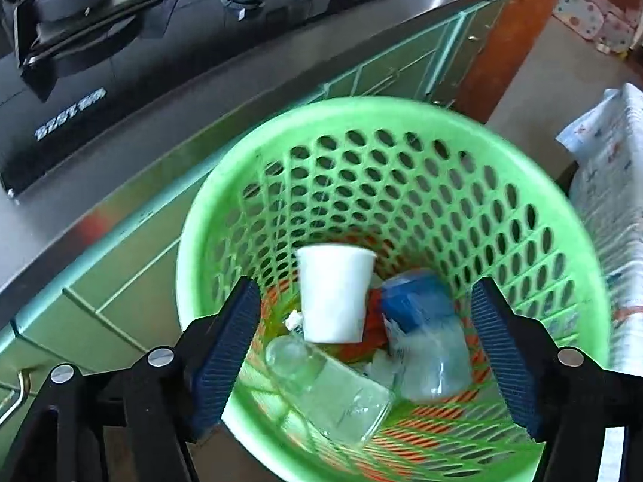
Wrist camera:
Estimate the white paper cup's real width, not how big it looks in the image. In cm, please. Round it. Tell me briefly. 6 cm or so.
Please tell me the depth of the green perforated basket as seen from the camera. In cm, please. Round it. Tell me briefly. Roughly 32 cm from the viewpoint.
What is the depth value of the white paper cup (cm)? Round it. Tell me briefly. 30 cm or so.
